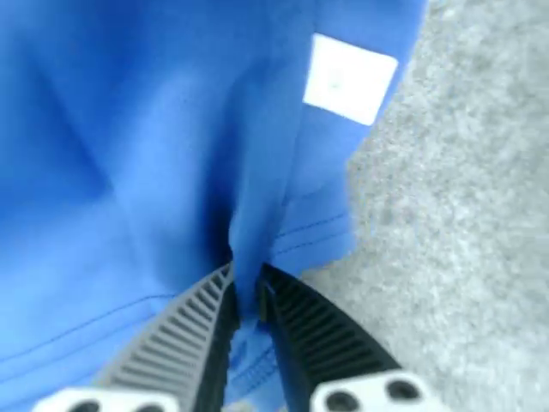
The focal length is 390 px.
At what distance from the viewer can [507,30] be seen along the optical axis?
0.486 feet

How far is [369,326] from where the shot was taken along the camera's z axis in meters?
0.16

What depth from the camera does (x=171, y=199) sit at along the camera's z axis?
153 mm

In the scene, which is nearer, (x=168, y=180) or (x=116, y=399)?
(x=116, y=399)

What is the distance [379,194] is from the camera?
156 millimetres

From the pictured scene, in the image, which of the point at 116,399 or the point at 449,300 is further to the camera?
the point at 449,300

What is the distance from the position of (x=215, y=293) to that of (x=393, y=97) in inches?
4.09

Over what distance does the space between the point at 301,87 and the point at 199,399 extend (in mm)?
110

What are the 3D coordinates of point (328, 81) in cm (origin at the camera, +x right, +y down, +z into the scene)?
(2.1, -4.7, 14.5)

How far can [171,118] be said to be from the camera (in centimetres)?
14.9

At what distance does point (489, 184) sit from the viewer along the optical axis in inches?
6.00

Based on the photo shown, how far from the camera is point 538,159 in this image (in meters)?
0.15

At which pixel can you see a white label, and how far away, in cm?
[351, 79], 14.5 cm

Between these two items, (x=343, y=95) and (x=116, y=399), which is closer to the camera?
(x=116, y=399)

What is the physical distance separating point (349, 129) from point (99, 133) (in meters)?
0.10

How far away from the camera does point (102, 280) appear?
16.0cm

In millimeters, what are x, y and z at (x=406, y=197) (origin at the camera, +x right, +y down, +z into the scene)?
(54, -4, 155)

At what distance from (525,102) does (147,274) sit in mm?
164
